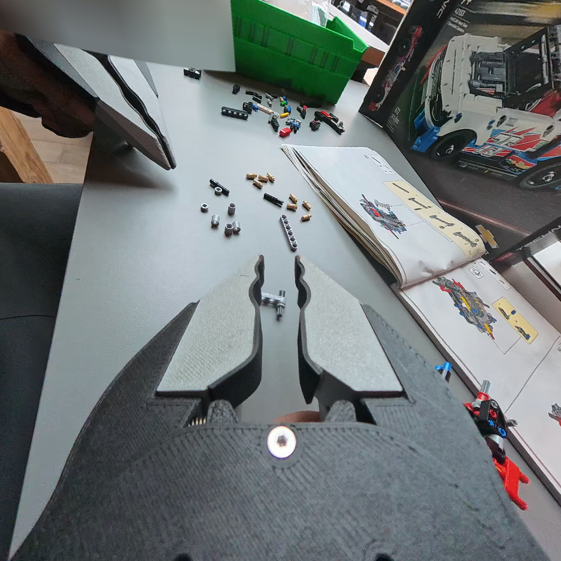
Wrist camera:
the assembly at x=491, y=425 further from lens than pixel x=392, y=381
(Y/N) Y.
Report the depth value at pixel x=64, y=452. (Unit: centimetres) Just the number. 11.6
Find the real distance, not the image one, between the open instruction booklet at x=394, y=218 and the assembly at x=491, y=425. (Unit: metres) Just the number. 0.241
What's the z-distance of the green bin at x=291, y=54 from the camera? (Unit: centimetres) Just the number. 42.9
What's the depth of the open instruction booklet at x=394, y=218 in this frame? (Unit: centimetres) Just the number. 32.0
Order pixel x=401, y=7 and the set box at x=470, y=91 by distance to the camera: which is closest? set box at x=470, y=91
